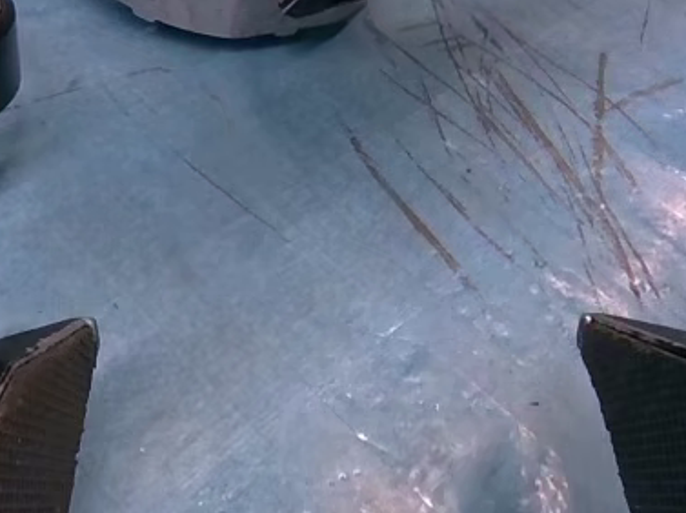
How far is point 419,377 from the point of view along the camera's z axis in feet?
0.427

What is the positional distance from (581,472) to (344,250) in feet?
0.194

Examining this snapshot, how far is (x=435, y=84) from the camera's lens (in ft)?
0.608

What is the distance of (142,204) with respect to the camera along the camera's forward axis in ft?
0.469

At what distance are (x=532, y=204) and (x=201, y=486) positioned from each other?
96 mm

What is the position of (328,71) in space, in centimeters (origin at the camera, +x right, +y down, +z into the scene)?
(-0.4, -4.6, 18.1)

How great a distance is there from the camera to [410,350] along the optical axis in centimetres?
13.3

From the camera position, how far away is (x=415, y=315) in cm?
13.9

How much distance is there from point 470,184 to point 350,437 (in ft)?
0.228

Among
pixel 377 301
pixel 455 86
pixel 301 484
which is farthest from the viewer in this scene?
pixel 455 86

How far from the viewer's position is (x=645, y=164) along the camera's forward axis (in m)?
0.180

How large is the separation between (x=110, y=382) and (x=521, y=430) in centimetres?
7.1

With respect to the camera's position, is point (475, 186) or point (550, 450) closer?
point (550, 450)

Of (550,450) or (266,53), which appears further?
(266,53)

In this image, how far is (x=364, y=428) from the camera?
0.399ft

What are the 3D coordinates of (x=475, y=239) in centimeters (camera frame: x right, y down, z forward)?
(2.7, -0.3, 15.4)

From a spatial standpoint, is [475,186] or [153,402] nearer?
[153,402]

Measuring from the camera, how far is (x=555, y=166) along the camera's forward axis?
17.4cm

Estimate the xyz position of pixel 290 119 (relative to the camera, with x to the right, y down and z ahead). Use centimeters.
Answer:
(-1.3, -3.2, 16.7)

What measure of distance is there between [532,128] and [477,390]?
0.255 ft

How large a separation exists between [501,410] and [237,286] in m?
0.053

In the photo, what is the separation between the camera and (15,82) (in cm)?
13.8

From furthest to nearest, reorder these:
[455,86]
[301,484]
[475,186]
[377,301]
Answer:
[455,86] → [475,186] → [377,301] → [301,484]
